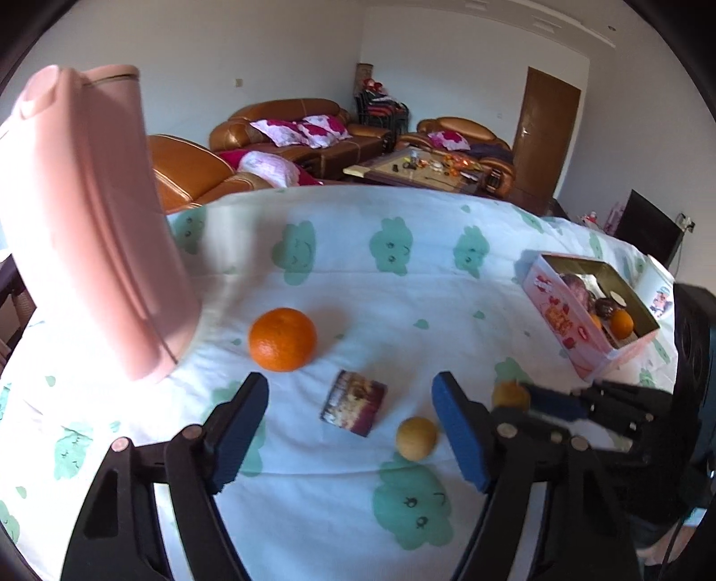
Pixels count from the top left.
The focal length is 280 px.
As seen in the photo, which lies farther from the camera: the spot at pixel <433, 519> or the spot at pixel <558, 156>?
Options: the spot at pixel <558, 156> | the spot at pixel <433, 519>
the spot at pixel <558, 156>
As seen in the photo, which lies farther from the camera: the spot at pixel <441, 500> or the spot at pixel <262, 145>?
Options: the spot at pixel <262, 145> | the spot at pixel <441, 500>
the spot at pixel <262, 145>
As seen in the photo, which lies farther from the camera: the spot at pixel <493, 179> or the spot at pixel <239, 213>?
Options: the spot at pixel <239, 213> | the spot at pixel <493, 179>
the spot at pixel <493, 179>
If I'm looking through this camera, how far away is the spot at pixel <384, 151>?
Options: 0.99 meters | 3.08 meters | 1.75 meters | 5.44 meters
3.08 meters
